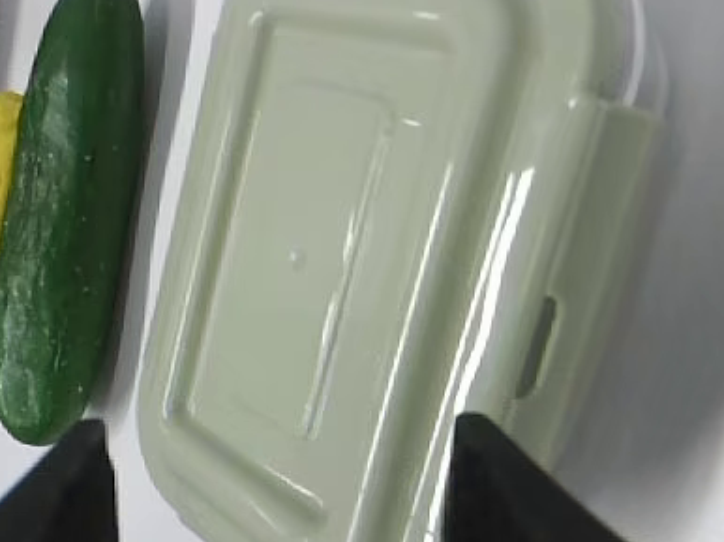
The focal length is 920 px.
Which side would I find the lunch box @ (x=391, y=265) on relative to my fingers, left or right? Right.
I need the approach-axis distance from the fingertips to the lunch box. 5.2 cm.
